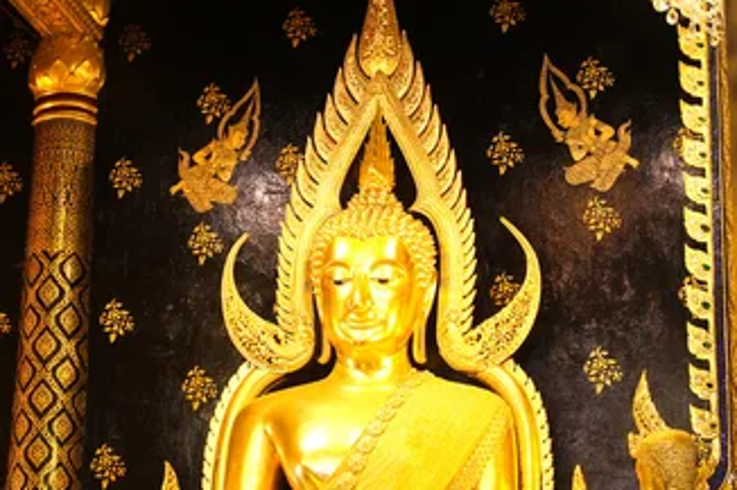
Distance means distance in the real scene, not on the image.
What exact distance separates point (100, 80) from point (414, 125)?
131 centimetres

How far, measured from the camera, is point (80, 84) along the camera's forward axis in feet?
19.8

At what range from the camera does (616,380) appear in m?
5.48

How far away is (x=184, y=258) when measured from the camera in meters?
5.97

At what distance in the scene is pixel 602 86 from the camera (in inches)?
228

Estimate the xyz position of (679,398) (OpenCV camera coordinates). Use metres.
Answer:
(1.11, 0.55, 5.38)

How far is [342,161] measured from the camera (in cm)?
582

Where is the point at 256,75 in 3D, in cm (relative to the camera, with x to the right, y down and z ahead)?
(-45, -69, 613)

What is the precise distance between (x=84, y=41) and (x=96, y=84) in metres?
0.18

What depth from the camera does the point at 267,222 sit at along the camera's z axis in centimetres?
597

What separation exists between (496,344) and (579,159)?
2.58ft

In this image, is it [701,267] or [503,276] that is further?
[503,276]

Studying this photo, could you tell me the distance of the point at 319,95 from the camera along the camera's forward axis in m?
6.11

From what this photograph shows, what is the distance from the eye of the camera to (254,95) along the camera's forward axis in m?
6.09

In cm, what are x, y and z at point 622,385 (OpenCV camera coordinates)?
(93, 51, 547)

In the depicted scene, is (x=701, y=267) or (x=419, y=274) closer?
(x=701, y=267)

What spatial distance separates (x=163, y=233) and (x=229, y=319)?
52 cm

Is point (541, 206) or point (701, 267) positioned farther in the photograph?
point (541, 206)

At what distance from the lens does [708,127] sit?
4783 millimetres

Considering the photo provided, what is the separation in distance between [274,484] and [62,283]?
3.77 feet

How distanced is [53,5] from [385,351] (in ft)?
6.24
